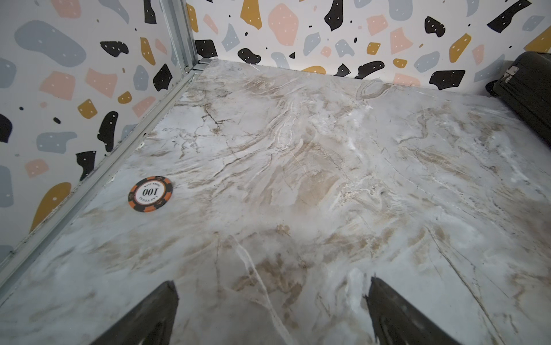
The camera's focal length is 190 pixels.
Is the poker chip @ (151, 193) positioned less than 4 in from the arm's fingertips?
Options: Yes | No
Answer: No
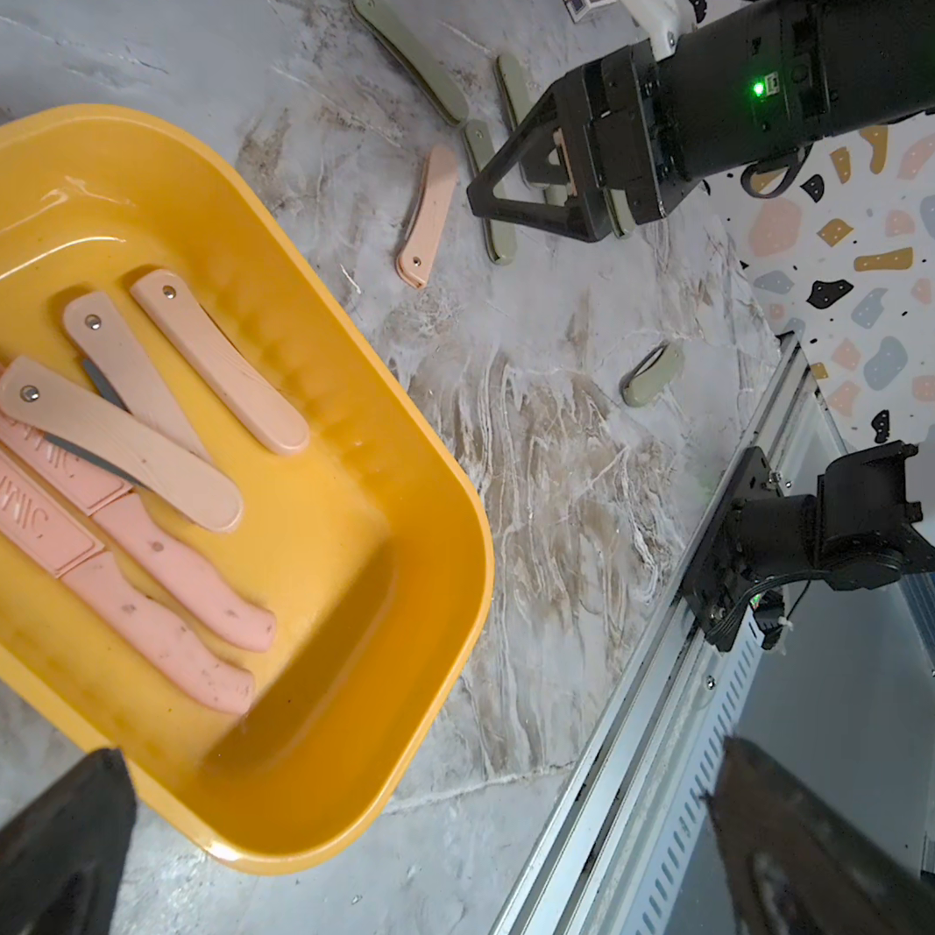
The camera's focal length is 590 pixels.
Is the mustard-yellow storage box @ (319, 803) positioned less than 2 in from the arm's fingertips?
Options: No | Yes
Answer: No
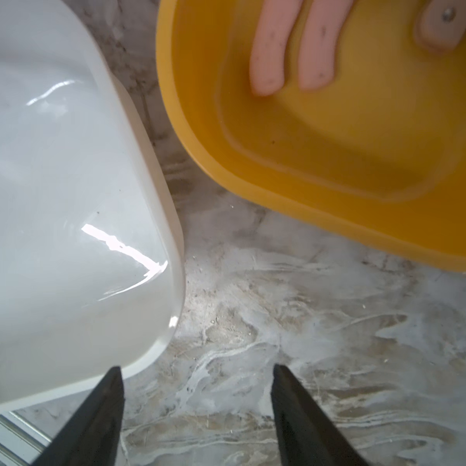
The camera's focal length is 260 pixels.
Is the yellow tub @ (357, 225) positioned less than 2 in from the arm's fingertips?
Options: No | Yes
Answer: No
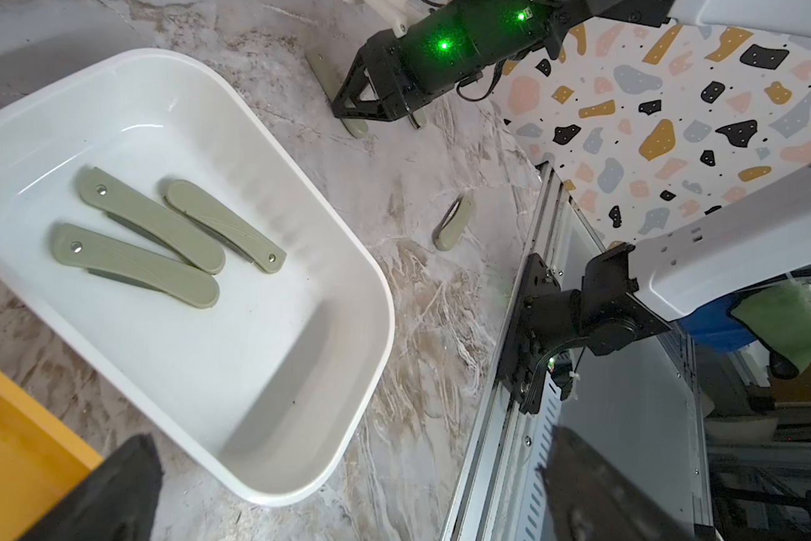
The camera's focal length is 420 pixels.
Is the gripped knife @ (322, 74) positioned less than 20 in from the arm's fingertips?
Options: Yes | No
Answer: Yes
